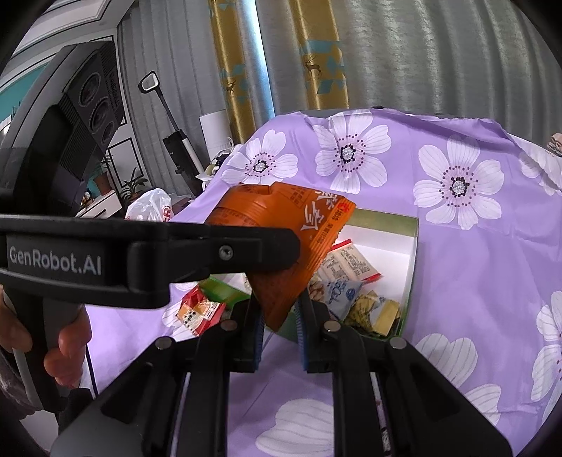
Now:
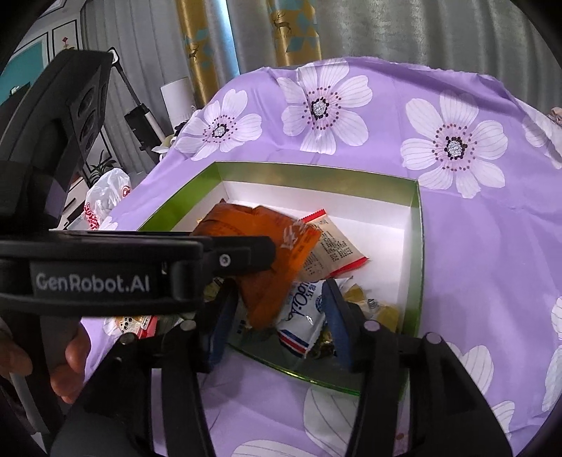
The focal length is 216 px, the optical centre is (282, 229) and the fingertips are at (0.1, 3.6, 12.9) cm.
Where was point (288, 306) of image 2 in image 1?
[329, 295]
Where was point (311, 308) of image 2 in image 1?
[343, 297]
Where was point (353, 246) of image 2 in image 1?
[371, 266]
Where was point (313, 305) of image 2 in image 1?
[345, 295]
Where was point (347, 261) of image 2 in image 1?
[366, 275]
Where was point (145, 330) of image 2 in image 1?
[209, 321]
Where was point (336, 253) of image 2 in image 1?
[358, 270]
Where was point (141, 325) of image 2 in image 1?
[205, 317]
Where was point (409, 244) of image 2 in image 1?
[411, 263]
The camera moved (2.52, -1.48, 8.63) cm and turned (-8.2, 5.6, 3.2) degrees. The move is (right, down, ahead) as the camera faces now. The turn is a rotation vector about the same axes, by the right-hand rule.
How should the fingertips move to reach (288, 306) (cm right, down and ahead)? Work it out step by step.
Same point in image 1: (329, 295)
Lens distortion: small
Corrected for the turn = (329, 295) rotated by (8.2, -5.6, -3.2) degrees = (309, 260)
Disparity in y = 260 - 306 = -46 px
Pixels from centre = 260 - 229 = 31 px
Depth = (focal length × move down - pixels from centre × move ahead) / disparity = (216 × (-1.48) - 31 × 8.63) / (-46) = (-319.68 - 267.53) / (-46) = -587.21 / (-46) = 12.8 cm
Right of the camera = (x - centre x) × depth / focal length = (288 - 282) × 12.8 / 216 = 0.4 cm
Down from the camera = (y - centre y) × depth / focal length = (306 - 229) × 12.8 / 216 = 4.6 cm
From the fingertips = (right, down, depth) - fingertips = (0.4, 4.6, 12.8) - (0.1, 3.6, 12.9) = (0.3, 1.0, -0.1) cm
If I closed now, would that point be between the fingertips? maybe
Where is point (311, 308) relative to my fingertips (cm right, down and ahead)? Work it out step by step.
Same point in image 1: (343, 297)
Lens distortion: small
Corrected for the turn = (343, 297) rotated by (8.2, -5.6, -3.2) degrees = (322, 260)
Disparity in y = 260 - 308 = -48 px
Pixels from centre = 260 - 229 = 31 px
Depth = (focal length × move down - pixels from centre × move ahead) / disparity = (216 × (-1.48) - 31 × 8.63) / (-48) = (-319.68 - 267.53) / (-48) = -587.21 / (-48) = 12.2 cm
Right of the camera ≈ 1.8 cm
Down from the camera ≈ 4.7 cm
From the fingertips = (right, down, depth) - fingertips = (1.8, 4.7, 12.2) - (0.1, 3.6, 12.9) = (1.7, 1.1, -0.7) cm
If I closed now, would that point be between the fingertips? yes
